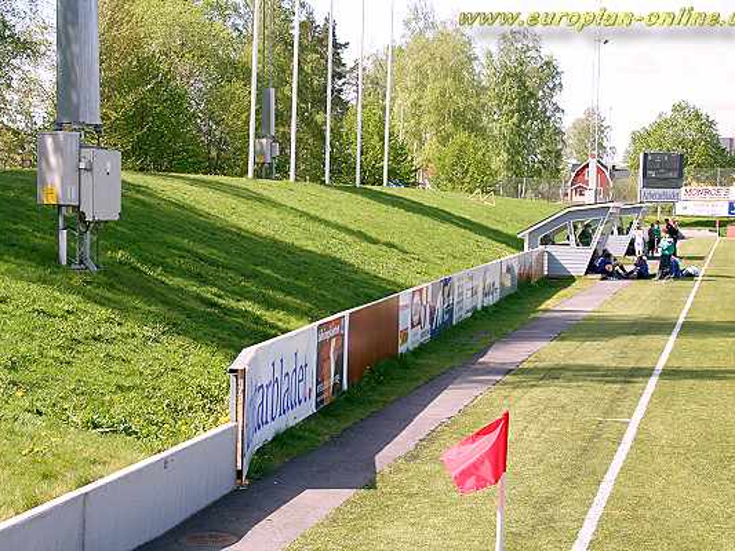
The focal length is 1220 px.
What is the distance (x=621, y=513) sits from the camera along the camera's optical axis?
13.9 m

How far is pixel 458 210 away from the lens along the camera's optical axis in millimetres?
64481

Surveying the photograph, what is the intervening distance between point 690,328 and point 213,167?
42343mm

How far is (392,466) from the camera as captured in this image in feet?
53.7

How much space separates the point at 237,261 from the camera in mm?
29943

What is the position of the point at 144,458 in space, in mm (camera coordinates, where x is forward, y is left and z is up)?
(14751, 2705, -2212)

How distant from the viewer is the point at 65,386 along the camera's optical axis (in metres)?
17.0

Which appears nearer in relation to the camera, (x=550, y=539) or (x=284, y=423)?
(x=550, y=539)

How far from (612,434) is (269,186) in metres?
29.4

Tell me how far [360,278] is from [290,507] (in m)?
21.2

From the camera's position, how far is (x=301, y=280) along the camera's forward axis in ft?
102

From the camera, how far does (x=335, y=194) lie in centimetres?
5080

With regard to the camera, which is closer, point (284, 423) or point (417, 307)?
point (284, 423)

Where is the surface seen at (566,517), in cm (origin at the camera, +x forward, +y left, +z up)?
(1368, -222, -271)

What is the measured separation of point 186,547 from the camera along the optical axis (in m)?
12.3

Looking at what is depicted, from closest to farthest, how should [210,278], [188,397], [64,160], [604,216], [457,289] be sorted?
[188,397] < [64,160] < [210,278] < [457,289] < [604,216]

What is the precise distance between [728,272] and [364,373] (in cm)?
3303

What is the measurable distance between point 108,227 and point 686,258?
127ft

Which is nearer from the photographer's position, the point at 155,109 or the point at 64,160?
the point at 64,160

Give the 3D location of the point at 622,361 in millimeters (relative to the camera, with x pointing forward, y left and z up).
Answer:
(26094, -5446, -1840)

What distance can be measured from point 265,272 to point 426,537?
17665 millimetres

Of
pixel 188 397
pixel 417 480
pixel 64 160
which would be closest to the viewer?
pixel 417 480

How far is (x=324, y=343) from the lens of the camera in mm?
19323
